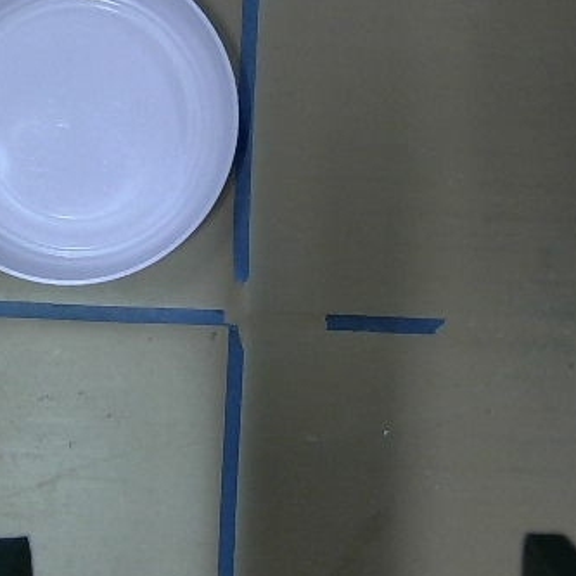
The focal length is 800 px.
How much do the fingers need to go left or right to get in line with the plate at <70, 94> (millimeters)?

left by 106

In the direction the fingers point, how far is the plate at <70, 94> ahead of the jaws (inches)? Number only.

13.9

